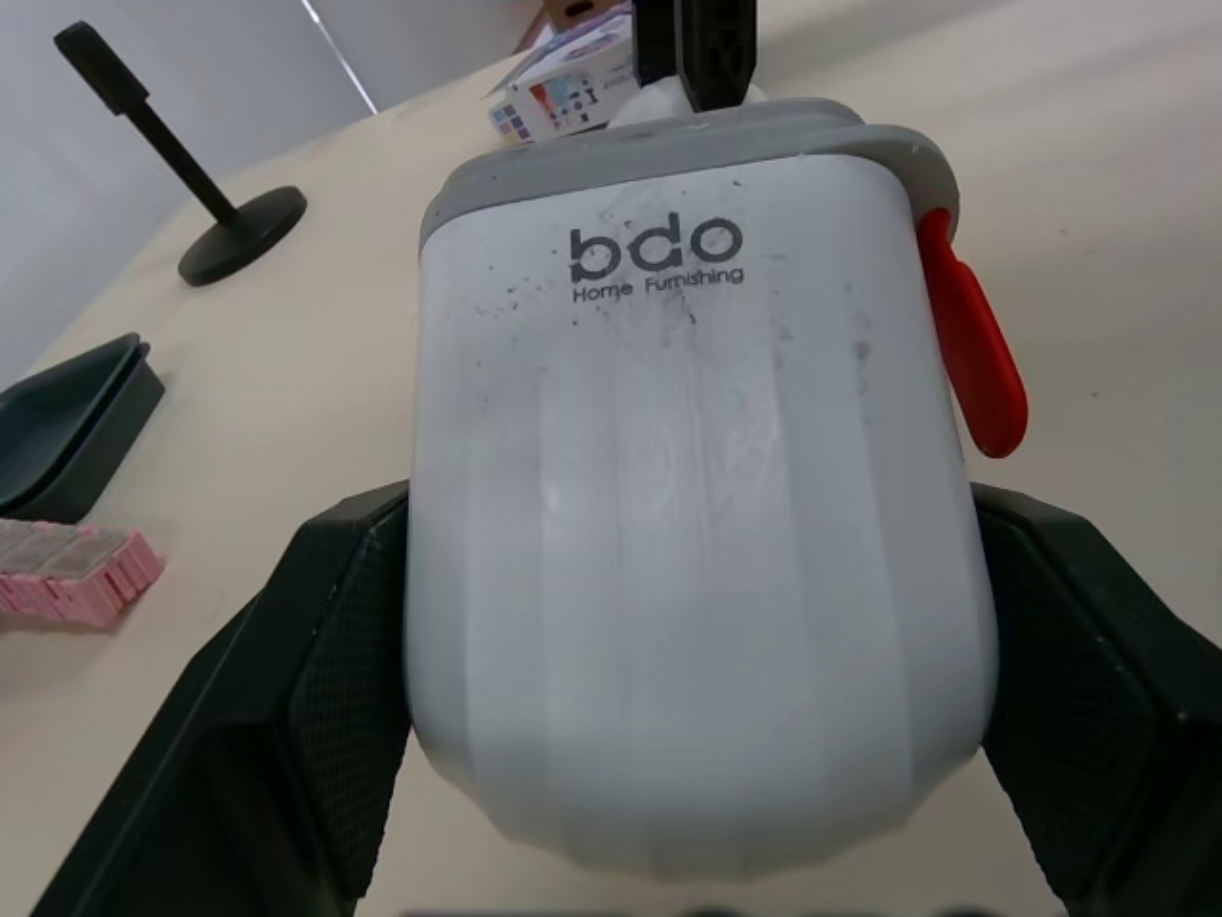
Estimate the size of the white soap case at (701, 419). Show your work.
Actual span ≈ 8.4 cm
Endpoints: (701, 113), (701, 875)
Span in the image = 875 - 113 = 762 px
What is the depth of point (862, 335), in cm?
7.5
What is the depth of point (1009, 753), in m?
0.08
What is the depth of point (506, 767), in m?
0.07
